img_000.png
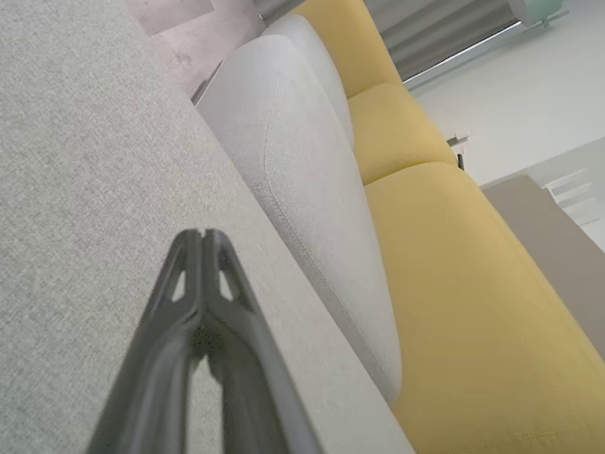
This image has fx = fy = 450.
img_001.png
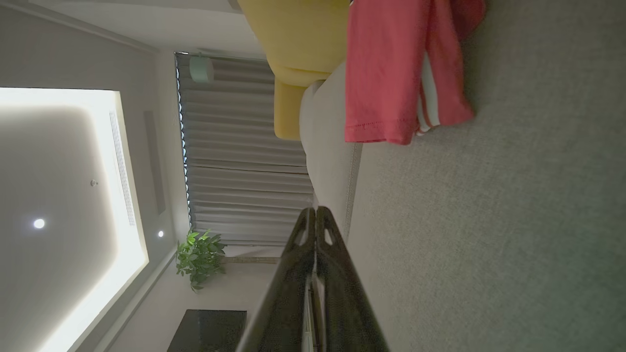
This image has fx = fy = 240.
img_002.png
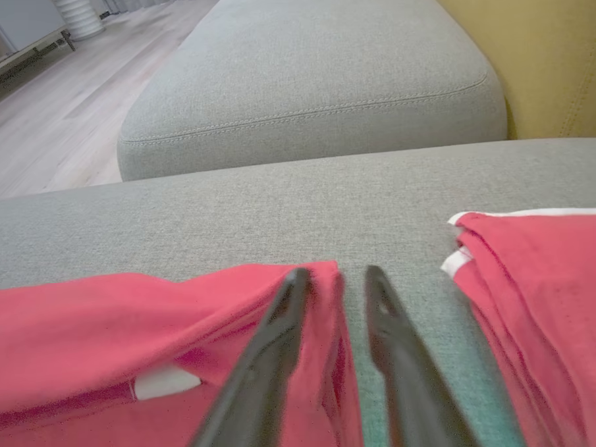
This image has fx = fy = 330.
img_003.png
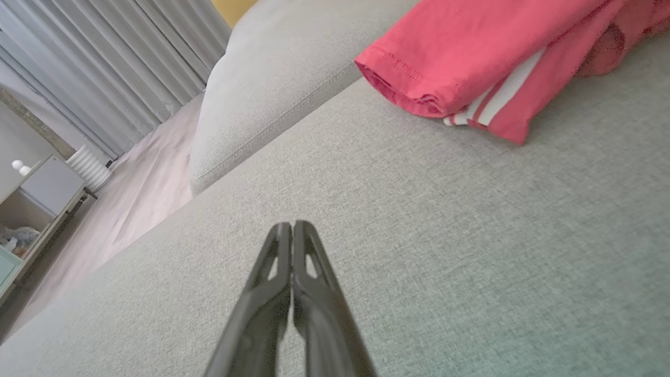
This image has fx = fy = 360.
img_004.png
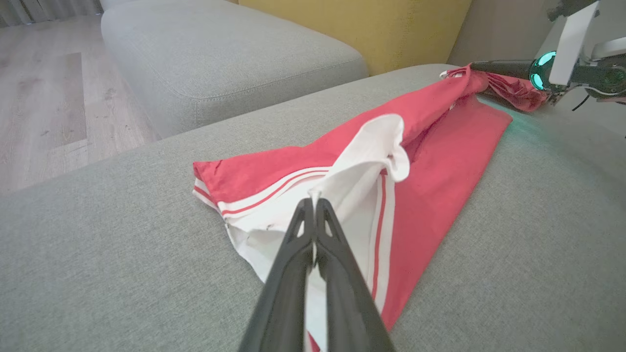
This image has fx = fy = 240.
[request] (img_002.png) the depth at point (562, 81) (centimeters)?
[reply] 32cm
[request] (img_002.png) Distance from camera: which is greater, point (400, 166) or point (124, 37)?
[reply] point (124, 37)
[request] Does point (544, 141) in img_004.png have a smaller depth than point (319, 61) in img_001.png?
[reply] yes
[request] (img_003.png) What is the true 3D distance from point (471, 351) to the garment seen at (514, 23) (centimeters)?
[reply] 18cm
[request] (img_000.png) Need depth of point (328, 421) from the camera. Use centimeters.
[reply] 33cm
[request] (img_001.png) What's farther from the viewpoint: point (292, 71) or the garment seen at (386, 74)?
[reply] point (292, 71)
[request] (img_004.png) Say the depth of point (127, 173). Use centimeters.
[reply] 25cm
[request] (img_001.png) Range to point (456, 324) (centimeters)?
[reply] 15cm
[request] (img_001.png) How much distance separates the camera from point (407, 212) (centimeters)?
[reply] 21cm
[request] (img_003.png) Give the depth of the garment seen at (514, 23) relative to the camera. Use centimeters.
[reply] 21cm
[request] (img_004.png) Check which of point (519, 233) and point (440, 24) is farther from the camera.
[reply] point (440, 24)
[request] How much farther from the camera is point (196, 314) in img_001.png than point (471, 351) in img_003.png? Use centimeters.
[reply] 262cm
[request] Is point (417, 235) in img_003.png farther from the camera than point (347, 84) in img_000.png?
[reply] no
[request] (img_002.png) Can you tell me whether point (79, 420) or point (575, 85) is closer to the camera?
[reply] point (79, 420)
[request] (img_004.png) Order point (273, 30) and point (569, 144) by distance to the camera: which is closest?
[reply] point (569, 144)
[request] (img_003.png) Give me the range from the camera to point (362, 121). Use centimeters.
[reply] 31cm
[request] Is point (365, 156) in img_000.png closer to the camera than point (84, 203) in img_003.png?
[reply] yes
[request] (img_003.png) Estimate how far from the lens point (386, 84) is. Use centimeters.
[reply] 29cm
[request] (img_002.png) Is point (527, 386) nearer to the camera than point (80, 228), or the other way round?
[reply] point (527, 386)
